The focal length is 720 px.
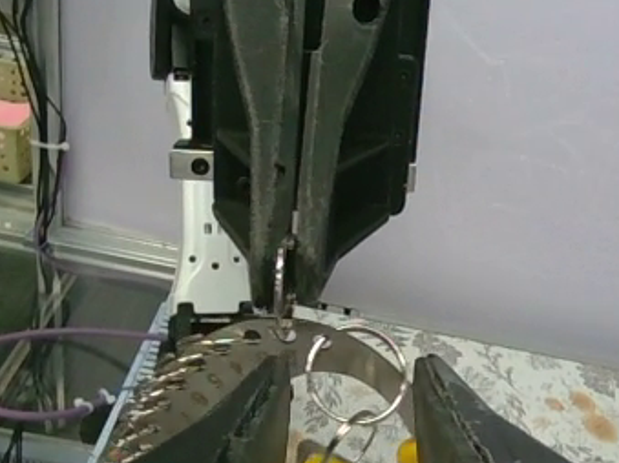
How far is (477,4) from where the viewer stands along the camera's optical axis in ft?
2.379

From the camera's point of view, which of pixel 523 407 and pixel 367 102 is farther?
pixel 523 407

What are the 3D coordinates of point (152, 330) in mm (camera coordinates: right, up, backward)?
(-162, -104, -750)

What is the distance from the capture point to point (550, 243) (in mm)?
845

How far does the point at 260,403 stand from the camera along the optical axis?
4.41 inches

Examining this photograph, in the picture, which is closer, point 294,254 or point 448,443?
point 448,443

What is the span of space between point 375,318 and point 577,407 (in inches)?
10.77

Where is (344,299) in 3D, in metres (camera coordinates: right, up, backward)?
(0.046, -0.089, -0.920)

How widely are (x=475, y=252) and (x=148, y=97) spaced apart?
16.47 inches

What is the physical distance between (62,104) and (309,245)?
721 millimetres

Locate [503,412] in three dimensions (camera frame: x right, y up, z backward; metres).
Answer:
(0.206, -0.193, -0.738)

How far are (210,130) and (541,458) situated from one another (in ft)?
0.550

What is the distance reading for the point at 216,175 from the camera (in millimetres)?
226

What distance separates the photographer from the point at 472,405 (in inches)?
4.30

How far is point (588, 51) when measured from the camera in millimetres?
733

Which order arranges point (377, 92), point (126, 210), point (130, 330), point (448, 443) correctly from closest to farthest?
point (448, 443) < point (377, 92) < point (130, 330) < point (126, 210)

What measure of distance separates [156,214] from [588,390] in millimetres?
550

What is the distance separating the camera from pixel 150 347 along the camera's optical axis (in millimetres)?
728

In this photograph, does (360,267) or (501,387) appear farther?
(360,267)

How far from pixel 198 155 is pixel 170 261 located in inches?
25.76

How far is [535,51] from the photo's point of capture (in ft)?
2.426

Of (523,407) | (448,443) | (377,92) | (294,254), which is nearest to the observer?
(448,443)

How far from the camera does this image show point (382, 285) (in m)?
0.901
